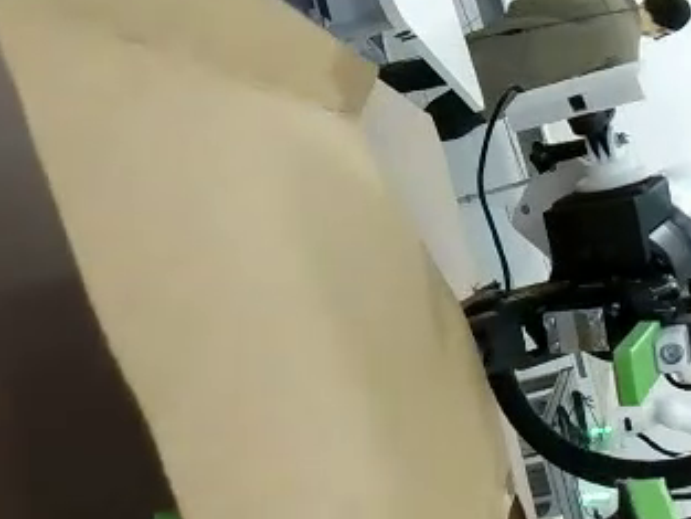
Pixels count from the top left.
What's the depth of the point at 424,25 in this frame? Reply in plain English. Approximately 96.4 centimetres.
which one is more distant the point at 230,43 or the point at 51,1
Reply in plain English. The farther one is the point at 230,43.
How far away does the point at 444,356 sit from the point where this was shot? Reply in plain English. Around 30.6 centimetres.
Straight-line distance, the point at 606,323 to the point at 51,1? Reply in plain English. The distance is about 28.1 centimetres.
